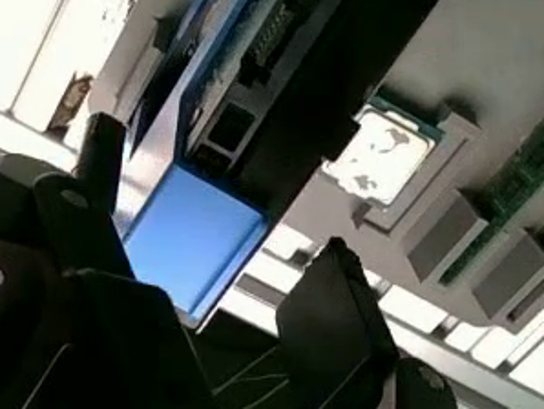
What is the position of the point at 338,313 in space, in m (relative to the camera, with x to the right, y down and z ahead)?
(0.012, 0.021, 0.138)

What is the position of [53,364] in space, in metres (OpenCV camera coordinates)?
(-0.028, 0.021, 0.090)

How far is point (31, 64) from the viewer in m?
0.28

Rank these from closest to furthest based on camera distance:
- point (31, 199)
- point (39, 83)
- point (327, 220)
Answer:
1. point (31, 199)
2. point (39, 83)
3. point (327, 220)

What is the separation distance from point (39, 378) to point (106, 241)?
2.4cm

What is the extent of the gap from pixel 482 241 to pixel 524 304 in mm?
41

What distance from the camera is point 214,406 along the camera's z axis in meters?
0.08

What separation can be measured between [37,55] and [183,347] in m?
0.22

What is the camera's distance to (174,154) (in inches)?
5.20

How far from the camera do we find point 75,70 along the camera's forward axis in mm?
281

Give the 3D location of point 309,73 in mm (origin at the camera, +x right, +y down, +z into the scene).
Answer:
(6, -22, 128)

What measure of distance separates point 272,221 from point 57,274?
5.1 cm

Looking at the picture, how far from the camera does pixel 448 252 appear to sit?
0.971 feet

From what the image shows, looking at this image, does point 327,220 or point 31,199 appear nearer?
point 31,199

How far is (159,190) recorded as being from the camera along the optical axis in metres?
0.13

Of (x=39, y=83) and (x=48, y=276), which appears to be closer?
(x=48, y=276)

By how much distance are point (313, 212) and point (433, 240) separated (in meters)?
0.05

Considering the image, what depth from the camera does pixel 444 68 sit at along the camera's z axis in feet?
0.94

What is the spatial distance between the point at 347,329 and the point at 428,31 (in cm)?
17.5

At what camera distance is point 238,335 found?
1383 millimetres

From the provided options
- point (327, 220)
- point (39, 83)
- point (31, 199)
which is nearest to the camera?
point (31, 199)

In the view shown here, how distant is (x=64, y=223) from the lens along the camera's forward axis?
10.5 centimetres

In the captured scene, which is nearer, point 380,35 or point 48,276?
point 48,276
